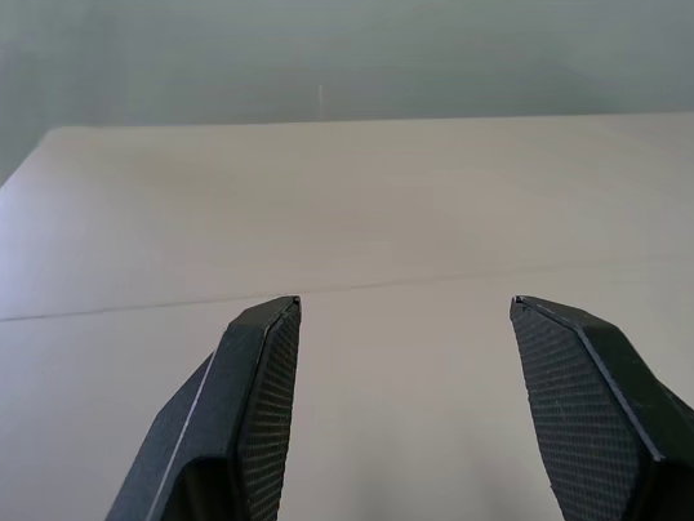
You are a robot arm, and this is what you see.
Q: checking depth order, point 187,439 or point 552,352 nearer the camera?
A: Point 187,439.
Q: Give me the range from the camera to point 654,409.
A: 6.1cm.
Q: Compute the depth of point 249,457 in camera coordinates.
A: 6.2cm.
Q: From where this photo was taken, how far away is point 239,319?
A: 8.1cm.
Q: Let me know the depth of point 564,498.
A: 7.7cm.
